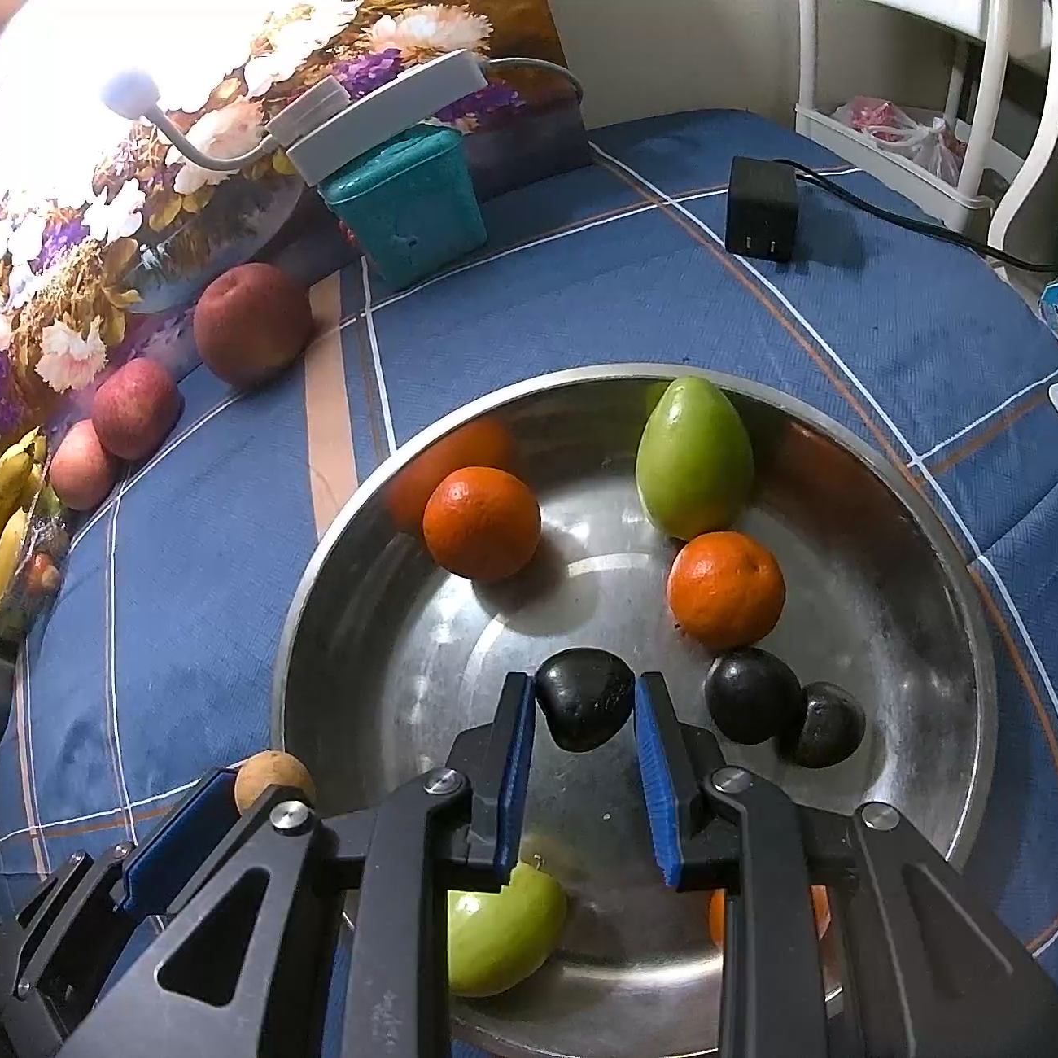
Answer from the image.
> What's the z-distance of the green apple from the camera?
approx. 10.6cm
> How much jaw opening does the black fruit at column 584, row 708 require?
approx. 2.4cm
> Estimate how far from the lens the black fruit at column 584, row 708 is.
approx. 11.4cm
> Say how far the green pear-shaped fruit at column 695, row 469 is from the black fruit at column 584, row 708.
approx. 7.6cm
